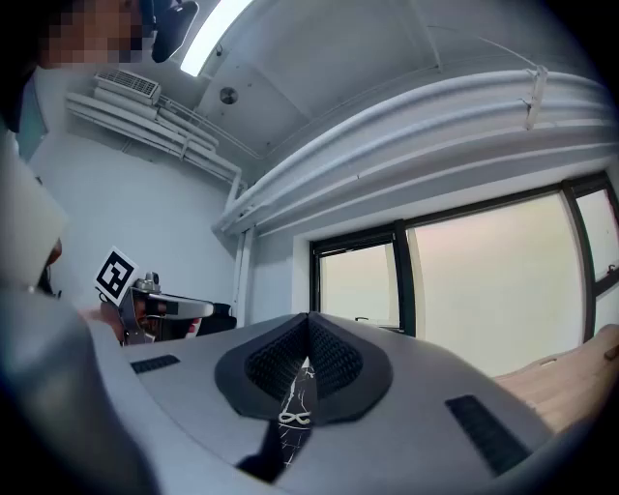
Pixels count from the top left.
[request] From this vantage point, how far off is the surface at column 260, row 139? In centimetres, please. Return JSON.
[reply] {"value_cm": 183.4}
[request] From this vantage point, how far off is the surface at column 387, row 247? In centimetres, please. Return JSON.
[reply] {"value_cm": 117.0}
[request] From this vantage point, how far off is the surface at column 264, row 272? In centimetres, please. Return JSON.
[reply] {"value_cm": 166.4}
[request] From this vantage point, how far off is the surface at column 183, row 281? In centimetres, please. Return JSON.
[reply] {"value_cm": 137.1}
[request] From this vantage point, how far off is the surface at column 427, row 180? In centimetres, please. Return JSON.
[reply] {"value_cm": 76.0}
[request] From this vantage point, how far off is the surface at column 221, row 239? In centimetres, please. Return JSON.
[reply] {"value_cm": 186.8}
